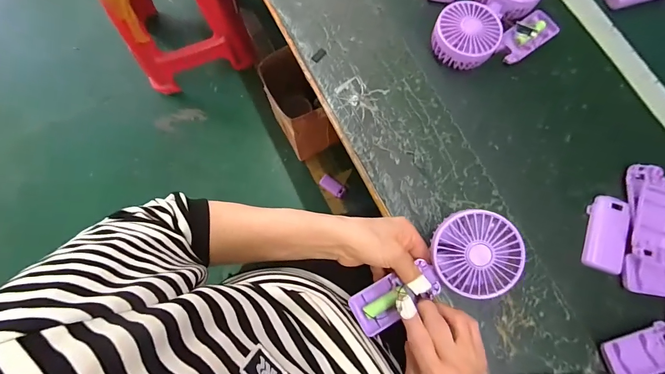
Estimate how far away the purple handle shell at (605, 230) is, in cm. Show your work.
Endpoints: (611, 196), (600, 270)
Physical size ≈ 9.5 cm
Size in the image = √((611 - 600)² + (270 - 196)²) = 75 px
Focal length ≈ 330 px
Distance from the camera = focal length × physical size / size in the image = 330 × 9.5 / 75 = 41.8 cm
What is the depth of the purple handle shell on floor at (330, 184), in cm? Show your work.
Endpoints: (321, 177), (343, 194)
Physical size ≈ 10.0 cm
Size in the image = √((343 - 321)² + (194 - 177)²) = 28 px
Distance from the camera = focal length × physical size / size in the image = 330 × 10.0 / 28 = 117.9 cm
